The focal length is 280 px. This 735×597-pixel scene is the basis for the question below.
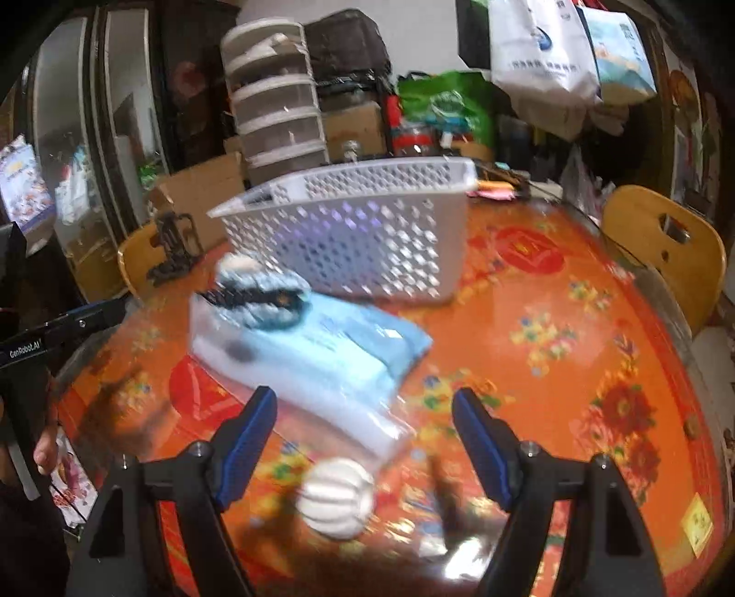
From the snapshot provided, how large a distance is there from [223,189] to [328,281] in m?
0.487

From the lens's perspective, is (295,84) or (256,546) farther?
(295,84)

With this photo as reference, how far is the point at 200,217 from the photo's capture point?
542mm

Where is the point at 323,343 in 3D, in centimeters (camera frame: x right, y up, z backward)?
(-3.2, -2.2, -22.0)

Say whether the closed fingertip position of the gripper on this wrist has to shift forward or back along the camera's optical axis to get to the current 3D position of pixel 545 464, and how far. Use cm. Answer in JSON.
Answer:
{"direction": "back", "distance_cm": 6.8}

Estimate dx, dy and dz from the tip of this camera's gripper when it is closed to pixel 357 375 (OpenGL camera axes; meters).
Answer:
(-0.006, -0.005, -0.063)

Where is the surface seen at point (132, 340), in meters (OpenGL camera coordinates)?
(-0.370, -0.039, -0.336)

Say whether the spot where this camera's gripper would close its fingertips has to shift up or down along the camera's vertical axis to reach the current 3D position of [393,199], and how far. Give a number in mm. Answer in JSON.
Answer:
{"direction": "up", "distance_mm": 130}

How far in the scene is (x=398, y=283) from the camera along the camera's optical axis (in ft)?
0.899

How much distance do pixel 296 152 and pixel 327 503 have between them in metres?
0.744

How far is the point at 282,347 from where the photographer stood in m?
0.227

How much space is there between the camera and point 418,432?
0.593 ft

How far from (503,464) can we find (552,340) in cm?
20.5

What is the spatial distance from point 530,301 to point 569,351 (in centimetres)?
7.8

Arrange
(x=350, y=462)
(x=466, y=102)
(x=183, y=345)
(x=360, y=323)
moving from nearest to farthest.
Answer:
(x=350, y=462), (x=360, y=323), (x=183, y=345), (x=466, y=102)

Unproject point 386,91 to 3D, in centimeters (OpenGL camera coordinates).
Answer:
(8.9, 92.6, -89.6)

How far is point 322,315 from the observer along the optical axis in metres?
0.255

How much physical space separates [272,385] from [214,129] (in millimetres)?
1402

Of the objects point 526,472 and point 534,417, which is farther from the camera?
point 534,417

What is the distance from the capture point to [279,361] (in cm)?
22.4

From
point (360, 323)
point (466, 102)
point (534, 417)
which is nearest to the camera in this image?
point (534, 417)

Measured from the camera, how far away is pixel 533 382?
191 mm

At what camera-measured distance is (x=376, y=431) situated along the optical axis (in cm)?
15.8

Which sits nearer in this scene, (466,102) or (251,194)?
(251,194)

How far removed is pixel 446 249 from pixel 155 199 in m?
0.642

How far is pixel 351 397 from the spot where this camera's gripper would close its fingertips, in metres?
0.055

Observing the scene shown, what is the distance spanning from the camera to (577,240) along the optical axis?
0.369 meters
